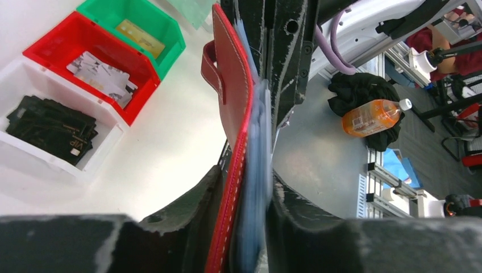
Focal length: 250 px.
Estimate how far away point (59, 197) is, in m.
0.396
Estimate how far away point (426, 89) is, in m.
3.780
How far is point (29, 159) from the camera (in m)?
0.390
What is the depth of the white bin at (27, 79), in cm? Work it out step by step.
Physical span ≈ 16.0 cm
Edges: (22, 172), (73, 84)
Span in the image = √((73 - 22)² + (172 - 84)²) = 102 px
Distance from the camera = focal length × physical span / span in the image = 250 × 16.0 / 102 = 39.2 cm
